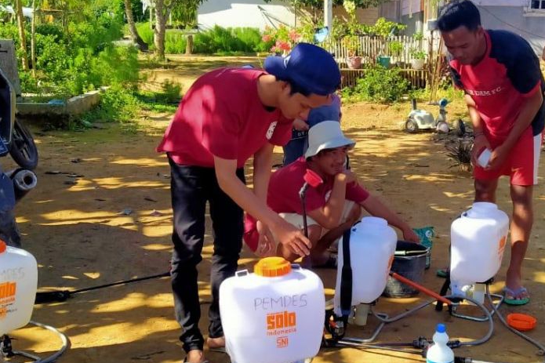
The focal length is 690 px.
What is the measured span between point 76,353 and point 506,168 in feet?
8.08

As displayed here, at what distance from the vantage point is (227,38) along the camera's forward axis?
1163 inches

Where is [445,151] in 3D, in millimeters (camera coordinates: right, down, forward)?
(2089, -361, 8163)

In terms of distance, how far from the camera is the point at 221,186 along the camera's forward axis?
270 centimetres

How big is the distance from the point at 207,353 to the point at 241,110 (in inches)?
48.6

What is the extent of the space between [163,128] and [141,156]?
2039 millimetres

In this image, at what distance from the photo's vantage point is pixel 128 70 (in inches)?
498

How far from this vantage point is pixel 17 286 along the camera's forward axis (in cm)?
297

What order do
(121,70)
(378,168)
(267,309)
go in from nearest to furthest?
(267,309), (378,168), (121,70)

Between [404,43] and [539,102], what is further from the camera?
[404,43]

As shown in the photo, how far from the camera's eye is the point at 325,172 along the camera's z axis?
3.76 meters

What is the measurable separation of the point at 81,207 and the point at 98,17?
9.41m

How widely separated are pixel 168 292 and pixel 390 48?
922 centimetres

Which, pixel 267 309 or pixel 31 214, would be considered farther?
pixel 31 214

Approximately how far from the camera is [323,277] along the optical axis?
14.0 ft

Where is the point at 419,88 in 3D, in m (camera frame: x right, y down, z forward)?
(2.67, -1.70, 12.26)

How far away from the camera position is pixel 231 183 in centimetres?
267

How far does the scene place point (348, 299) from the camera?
321 centimetres

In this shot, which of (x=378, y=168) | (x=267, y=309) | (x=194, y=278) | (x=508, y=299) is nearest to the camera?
(x=267, y=309)

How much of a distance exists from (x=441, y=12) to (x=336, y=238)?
57.6 inches

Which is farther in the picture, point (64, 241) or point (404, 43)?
point (404, 43)

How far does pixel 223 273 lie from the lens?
3.12m

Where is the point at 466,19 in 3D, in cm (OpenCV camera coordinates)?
(99, -83, 341)
